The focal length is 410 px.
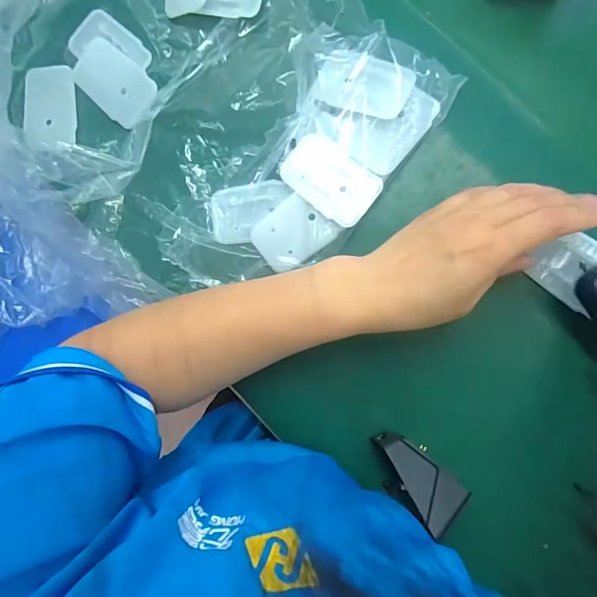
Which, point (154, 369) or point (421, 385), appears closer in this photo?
point (154, 369)

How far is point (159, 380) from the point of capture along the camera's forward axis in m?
0.265

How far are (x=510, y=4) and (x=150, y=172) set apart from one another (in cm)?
30.6

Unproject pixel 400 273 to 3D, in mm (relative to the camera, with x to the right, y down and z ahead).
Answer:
(60, -15, 242)

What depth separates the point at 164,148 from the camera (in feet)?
1.098

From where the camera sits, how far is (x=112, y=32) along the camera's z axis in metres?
0.336

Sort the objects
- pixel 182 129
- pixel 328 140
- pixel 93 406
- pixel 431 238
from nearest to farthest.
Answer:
pixel 93 406 → pixel 431 238 → pixel 328 140 → pixel 182 129

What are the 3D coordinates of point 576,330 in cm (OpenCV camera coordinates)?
(19.4, 2.3, 28.9)

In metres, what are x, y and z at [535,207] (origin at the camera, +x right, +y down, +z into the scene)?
(0.135, -0.052, 0.236)

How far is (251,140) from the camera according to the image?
31.8 cm

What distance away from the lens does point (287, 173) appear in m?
0.306

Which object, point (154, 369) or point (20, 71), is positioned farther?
point (20, 71)

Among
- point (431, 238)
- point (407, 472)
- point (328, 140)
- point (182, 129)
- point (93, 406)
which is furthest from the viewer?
point (182, 129)

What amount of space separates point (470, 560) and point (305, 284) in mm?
227

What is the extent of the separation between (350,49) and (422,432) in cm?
28.1

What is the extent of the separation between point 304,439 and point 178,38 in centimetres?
33.3

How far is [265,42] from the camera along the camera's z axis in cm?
31.4

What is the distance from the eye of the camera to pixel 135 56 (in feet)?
1.085

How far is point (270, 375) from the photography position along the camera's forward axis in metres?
0.324

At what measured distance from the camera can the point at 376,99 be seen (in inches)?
11.30

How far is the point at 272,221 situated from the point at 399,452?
0.185 meters

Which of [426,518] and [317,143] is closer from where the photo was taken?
[426,518]

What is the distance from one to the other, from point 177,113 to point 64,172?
10.0 centimetres
